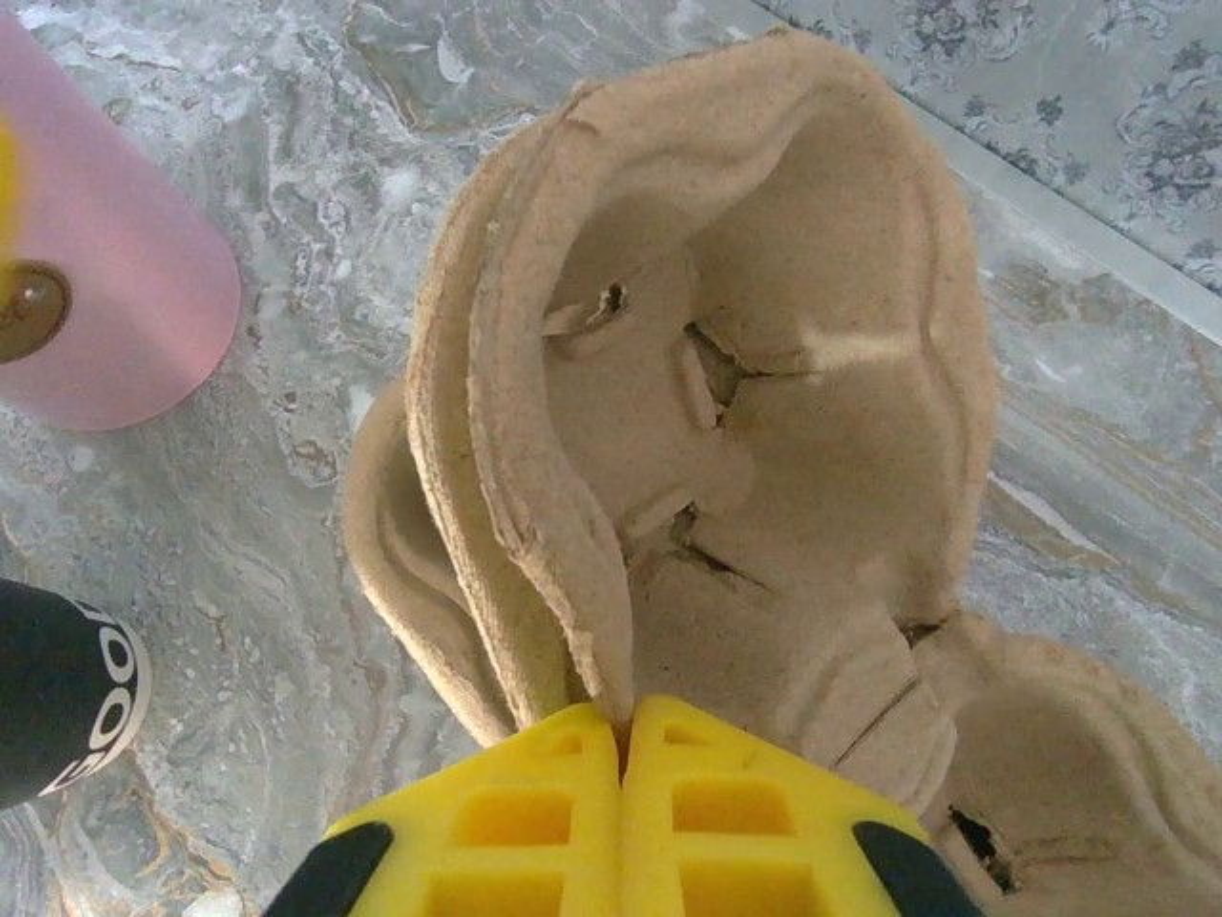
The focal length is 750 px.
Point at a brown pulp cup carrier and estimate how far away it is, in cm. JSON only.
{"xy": [673, 457], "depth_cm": 14.8}
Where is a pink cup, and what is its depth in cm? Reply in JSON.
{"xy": [149, 272], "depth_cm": 25.5}
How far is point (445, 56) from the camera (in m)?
0.35
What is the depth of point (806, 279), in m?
0.13
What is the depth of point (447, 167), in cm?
33.1
